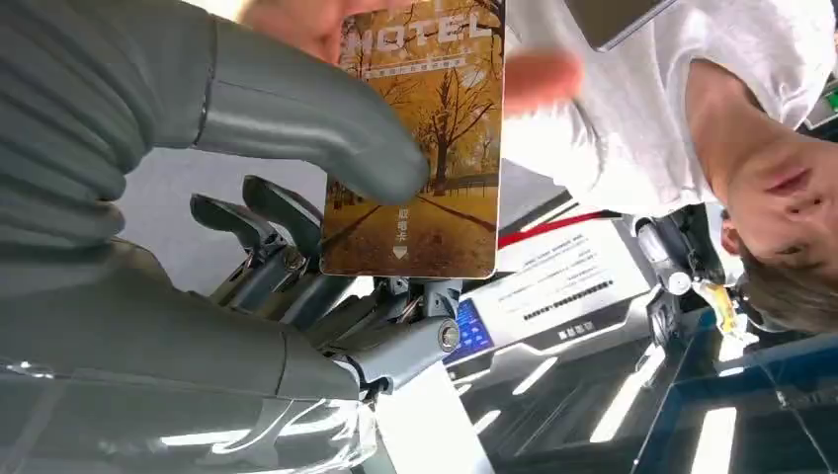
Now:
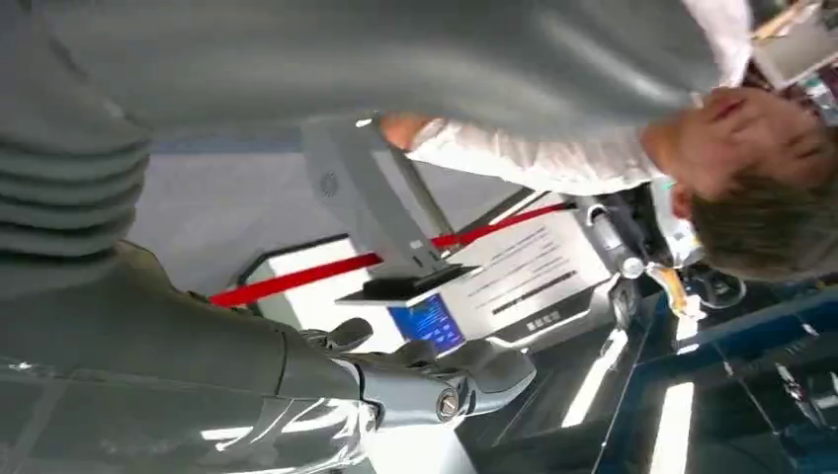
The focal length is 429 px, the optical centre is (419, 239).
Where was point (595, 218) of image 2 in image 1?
[640, 229]
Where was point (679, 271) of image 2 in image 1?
[730, 289]
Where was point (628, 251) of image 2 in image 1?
[676, 265]
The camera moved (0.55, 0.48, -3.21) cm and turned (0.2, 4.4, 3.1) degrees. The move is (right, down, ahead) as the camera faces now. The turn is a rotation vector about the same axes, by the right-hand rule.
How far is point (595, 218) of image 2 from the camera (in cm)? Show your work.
Same point in image 1: (640, 229)
Lens distortion: small
Corrected for the turn = (640, 229) rotated by (-0.2, -4.4, -3.1) degrees = (599, 220)
Disparity in x = 599 - 595 = 4 px, too small to triangulate
Estimated depth ≈ 177.9 cm
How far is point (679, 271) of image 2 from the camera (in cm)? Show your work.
Same point in image 1: (730, 289)
Lens distortion: small
Corrected for the turn = (730, 289) rotated by (-0.2, -4.4, -3.1) degrees = (685, 273)
Disparity in x = 685 - 679 = 6 px, too small to triangulate
Estimated depth ≈ 165.8 cm
